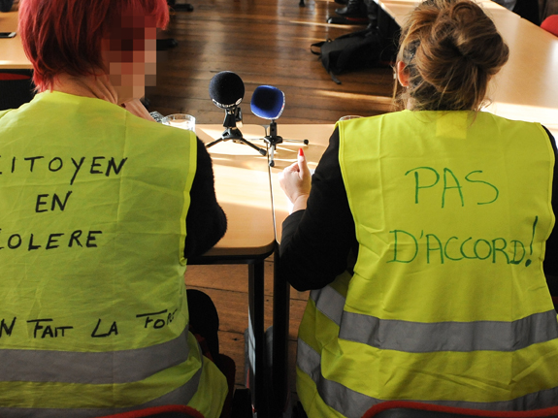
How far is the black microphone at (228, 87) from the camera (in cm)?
176.7
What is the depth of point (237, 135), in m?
1.977
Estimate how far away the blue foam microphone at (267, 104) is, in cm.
179.0
